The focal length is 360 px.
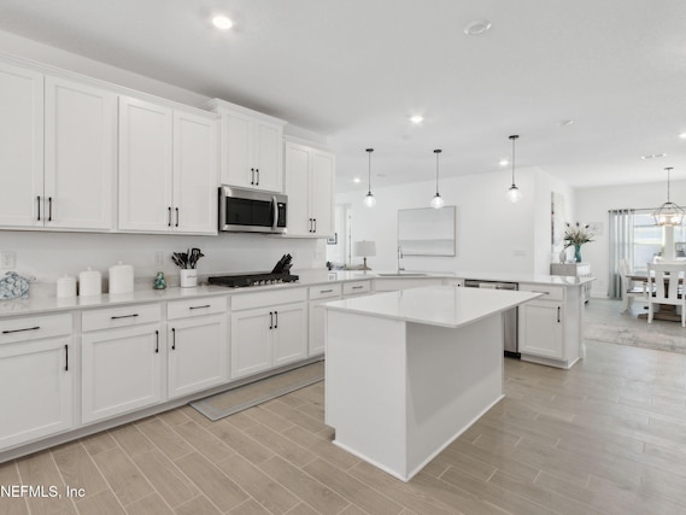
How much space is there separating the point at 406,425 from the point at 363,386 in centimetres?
33

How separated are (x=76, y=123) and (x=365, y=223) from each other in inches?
266

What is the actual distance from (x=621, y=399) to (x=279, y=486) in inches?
111

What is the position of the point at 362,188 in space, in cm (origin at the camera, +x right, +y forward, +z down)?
(46, 875, -166)

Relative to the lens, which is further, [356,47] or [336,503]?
[356,47]

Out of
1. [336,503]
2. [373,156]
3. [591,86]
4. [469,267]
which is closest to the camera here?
[336,503]

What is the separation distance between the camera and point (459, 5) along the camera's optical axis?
2.21 metres

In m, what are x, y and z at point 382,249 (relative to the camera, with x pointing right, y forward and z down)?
(0.92, 8.48, -0.20)

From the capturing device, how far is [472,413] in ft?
8.50

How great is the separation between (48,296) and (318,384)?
2204 millimetres

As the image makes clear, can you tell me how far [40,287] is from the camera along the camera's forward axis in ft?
8.32

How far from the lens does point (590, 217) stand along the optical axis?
9017 millimetres

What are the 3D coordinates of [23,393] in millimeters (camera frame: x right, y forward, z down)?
(-1824, 2042, 777)

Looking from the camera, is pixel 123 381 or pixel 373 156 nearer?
pixel 123 381

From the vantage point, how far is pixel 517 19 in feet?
7.70

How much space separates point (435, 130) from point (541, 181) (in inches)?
134

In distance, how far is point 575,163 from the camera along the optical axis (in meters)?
6.31

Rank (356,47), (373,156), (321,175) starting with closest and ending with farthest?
(356,47) → (321,175) → (373,156)

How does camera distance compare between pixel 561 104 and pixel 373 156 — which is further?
pixel 373 156

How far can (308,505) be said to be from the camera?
1.75 metres

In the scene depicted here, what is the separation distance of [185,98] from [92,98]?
0.95m

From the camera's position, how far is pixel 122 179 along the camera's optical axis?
2.69 m

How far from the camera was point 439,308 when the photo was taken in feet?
7.10
